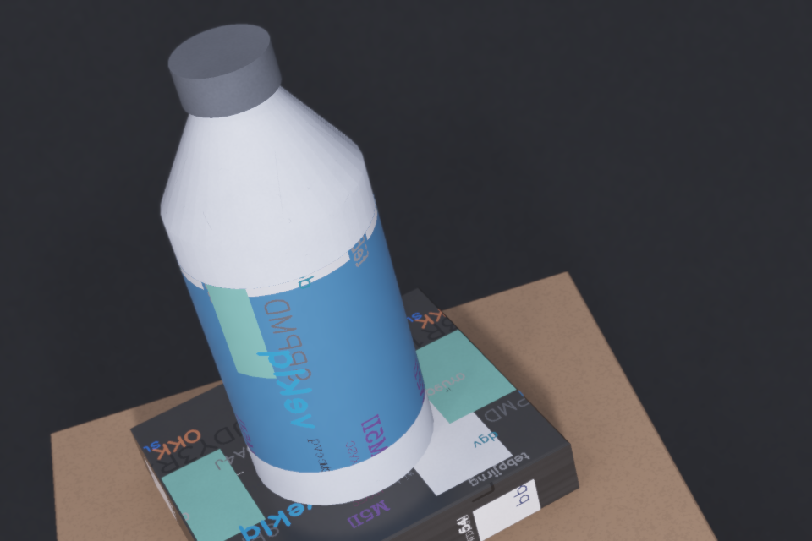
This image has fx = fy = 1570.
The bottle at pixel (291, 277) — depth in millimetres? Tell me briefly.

Roughly 456 millimeters from the viewpoint.

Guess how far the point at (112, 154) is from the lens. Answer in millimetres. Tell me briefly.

1111 millimeters, roughly.

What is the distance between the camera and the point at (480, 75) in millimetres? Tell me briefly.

1089 millimeters from the camera.

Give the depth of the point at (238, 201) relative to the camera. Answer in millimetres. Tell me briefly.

Approximately 447 millimeters.

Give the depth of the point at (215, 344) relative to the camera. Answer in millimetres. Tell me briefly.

Somewhere near 486 millimeters.

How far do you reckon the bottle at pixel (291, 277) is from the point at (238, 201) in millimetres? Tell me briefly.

I get 28 millimeters.

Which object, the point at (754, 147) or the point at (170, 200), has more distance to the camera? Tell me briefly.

The farther one is the point at (754, 147).

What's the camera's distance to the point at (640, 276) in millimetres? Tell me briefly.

About 876 millimeters.

